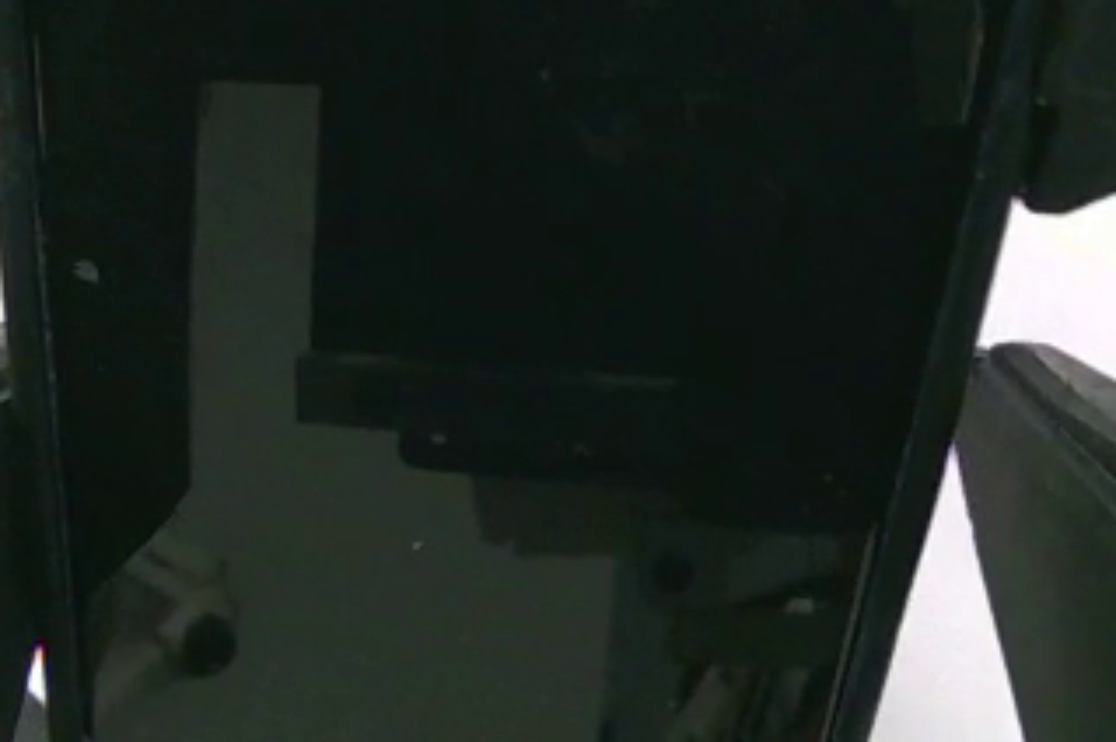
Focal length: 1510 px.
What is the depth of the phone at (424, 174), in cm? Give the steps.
True span ~ 7.4 cm
Edge pixels: (3, 211), (1024, 123)
Span in pixels = sqrt((1024 - 3)**2 + (211 - 123)**2) = 1025 px
Distance from the camera = focal length * true span / span in pixels = 1510 * 7.4 / 1025 = 10.9 cm
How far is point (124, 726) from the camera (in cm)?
13.4
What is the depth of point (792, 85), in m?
0.104
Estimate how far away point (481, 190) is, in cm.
10.9
